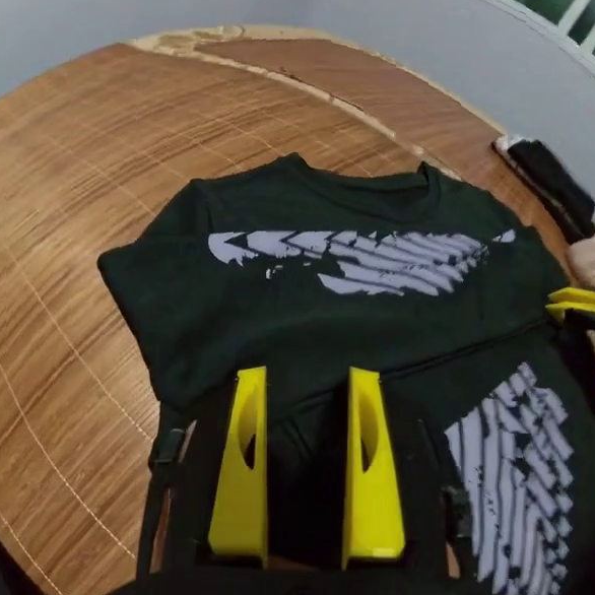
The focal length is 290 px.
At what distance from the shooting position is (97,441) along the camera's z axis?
16.9 centimetres

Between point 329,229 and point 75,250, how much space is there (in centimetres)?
27.1

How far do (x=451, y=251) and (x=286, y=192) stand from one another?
217 mm

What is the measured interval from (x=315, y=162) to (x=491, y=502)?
0.47 meters

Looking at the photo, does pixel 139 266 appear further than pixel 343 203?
No

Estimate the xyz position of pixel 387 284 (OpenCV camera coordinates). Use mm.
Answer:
(91, -16, 290)

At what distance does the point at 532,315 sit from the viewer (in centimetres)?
33.6

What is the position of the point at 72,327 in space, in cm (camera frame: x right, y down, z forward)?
(-20.1, 1.3, 21.2)

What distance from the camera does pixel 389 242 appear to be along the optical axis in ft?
1.08

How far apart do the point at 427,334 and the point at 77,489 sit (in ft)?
1.12

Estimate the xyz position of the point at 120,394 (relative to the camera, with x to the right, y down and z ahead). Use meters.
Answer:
(-0.142, 0.068, 0.192)

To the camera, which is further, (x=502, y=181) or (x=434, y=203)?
(x=502, y=181)

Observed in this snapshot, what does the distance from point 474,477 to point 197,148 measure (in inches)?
20.10

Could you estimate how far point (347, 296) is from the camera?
0.884ft

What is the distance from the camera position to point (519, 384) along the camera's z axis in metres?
0.28

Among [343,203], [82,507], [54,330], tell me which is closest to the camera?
[82,507]

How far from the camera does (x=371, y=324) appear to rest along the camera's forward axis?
25.9cm

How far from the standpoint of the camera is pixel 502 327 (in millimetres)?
304

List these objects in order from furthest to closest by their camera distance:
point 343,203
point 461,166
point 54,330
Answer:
1. point 461,166
2. point 343,203
3. point 54,330

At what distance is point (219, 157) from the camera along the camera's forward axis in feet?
1.19

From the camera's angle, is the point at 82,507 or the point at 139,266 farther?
the point at 139,266

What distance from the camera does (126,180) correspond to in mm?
317

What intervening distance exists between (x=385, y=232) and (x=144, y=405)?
1.016 ft
